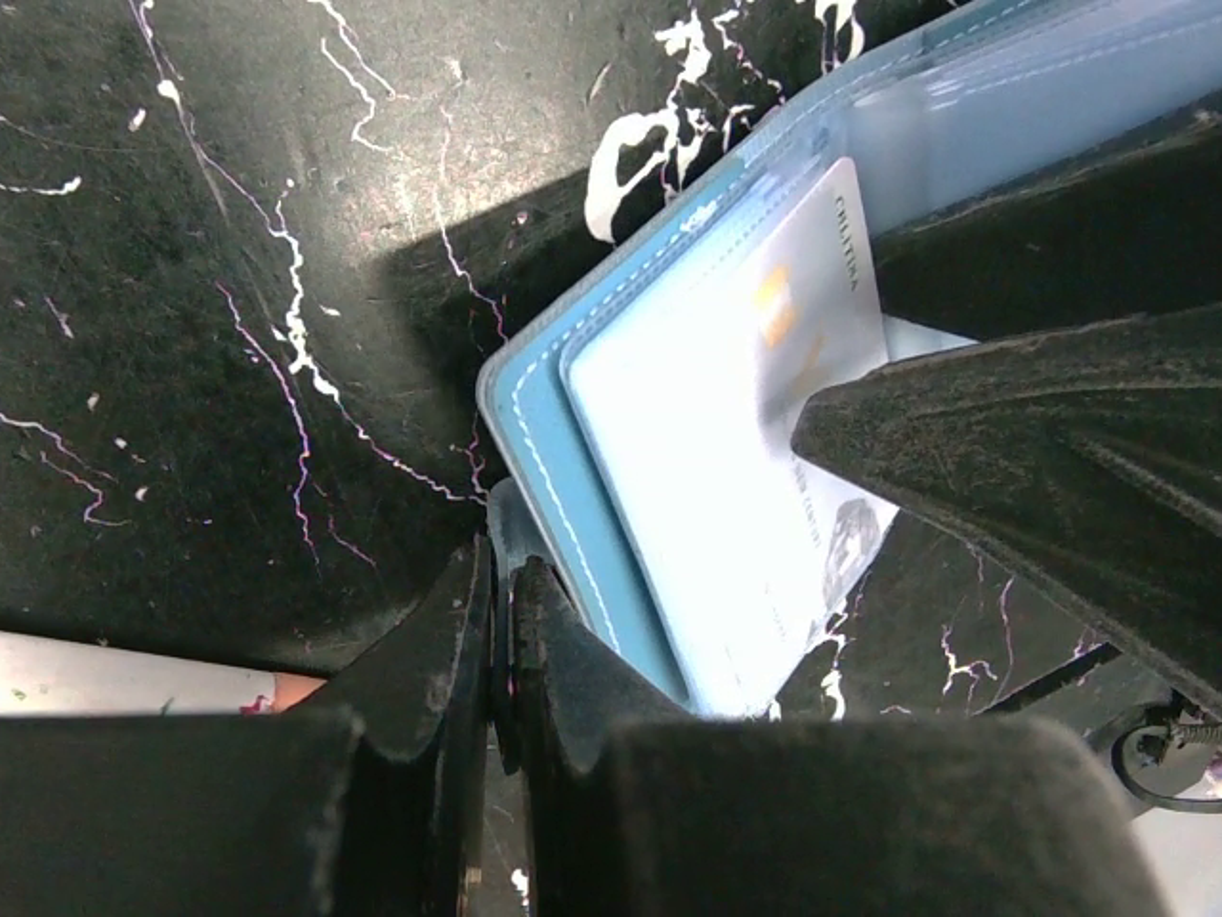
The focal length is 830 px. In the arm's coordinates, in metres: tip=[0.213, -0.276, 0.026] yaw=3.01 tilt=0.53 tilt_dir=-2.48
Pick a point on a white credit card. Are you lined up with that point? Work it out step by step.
White credit card: at (757, 535)
Spot straight below the gripper: (482, 537)
Error right in the picture: about 0.042 m
Error up in the picture: about 0.007 m
Picture right, in the arm's axes = (cos(yaw), sin(yaw)) = (cos(3.01), sin(3.01)) = (-0.991, 0.131)
Picture up, in the arm's axes = (-sin(yaw), cos(yaw)) = (-0.131, -0.991)
Move = error right * picture right + error up * picture up = 0.042 * (-0.991, 0.131) + 0.007 * (-0.131, -0.991) = (-0.043, -0.001) m
New position = tip + move = (0.213, -0.276) + (-0.043, -0.001) = (0.170, -0.277) m
Distance to move = sqrt((-0.043)^2 + (-0.001)^2) = 0.043 m
Lined up (within 0.02 m)? 0.043 >= 0.02, so no
